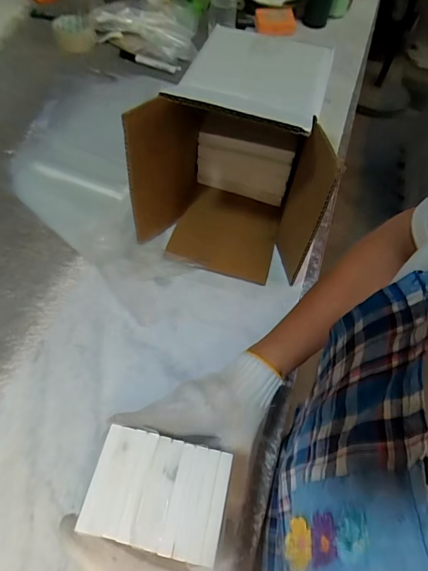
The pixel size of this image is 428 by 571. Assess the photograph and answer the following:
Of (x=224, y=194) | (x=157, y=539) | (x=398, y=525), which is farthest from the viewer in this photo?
(x=224, y=194)

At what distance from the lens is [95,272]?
578 mm

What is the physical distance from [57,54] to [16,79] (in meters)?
0.154

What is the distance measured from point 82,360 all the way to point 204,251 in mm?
258

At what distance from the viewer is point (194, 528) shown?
0.917 feet

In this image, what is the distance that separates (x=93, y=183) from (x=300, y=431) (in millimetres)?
538

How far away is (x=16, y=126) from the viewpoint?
80.0 cm

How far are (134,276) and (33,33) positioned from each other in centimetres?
78.4

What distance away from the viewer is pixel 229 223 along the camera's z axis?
650 mm

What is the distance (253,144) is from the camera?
23.63 inches

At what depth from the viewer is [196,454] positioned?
12.10 inches

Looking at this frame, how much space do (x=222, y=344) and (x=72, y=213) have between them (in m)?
0.320

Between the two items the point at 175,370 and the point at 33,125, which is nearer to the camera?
the point at 175,370

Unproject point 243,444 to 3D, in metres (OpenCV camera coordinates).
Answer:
(0.027, 0.147, 0.363)

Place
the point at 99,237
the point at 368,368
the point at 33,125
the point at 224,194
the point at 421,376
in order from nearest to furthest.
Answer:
the point at 421,376, the point at 368,368, the point at 99,237, the point at 224,194, the point at 33,125

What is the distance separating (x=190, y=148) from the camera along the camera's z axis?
0.626 m

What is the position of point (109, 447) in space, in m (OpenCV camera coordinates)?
(-0.082, 0.127, 0.309)

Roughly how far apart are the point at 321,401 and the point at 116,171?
532 mm

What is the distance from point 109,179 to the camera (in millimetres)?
654

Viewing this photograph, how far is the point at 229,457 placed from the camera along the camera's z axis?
1.011 feet

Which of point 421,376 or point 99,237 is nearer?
point 421,376

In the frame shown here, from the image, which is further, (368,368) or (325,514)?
(368,368)

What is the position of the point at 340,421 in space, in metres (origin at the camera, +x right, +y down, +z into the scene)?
(0.072, 0.077, 0.222)
